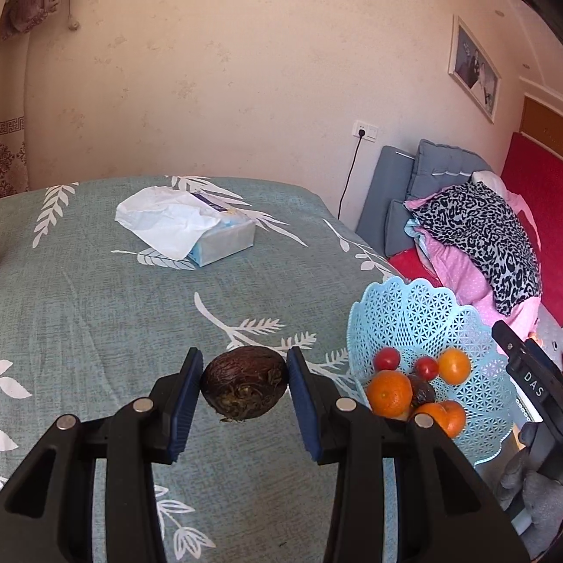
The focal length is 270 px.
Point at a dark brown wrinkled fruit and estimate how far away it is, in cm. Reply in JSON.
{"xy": [244, 383], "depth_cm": 10.1}
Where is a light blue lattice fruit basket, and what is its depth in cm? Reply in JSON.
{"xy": [420, 312], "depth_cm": 26.6}
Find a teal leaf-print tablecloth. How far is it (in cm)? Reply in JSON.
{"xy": [73, 338], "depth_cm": 20.9}
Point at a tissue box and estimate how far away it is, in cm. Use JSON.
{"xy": [200, 228], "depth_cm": 28.7}
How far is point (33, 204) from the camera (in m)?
0.342
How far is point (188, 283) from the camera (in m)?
0.287
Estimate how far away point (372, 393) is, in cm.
18.0
